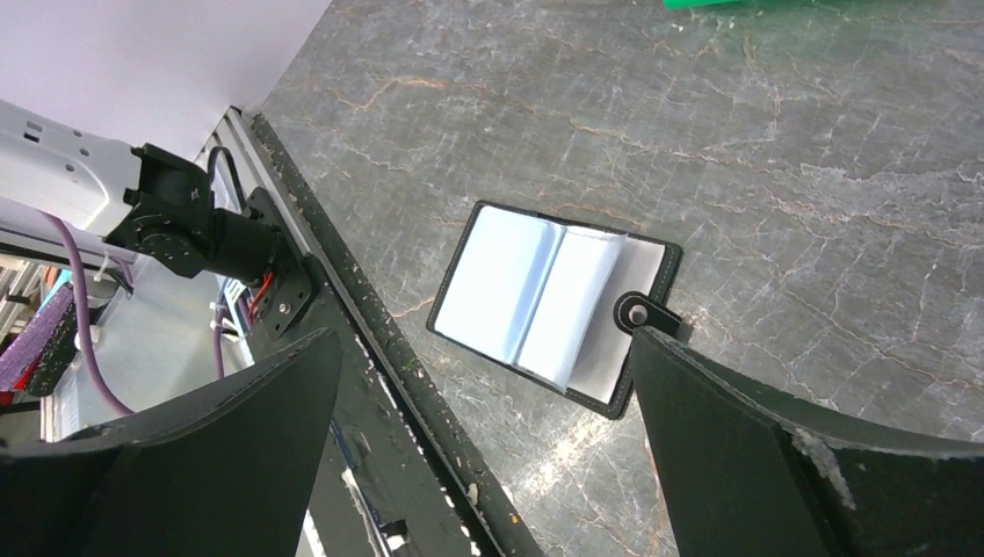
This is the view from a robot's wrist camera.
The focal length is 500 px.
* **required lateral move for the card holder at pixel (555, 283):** Right
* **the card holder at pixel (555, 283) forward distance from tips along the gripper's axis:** 0.114 metres
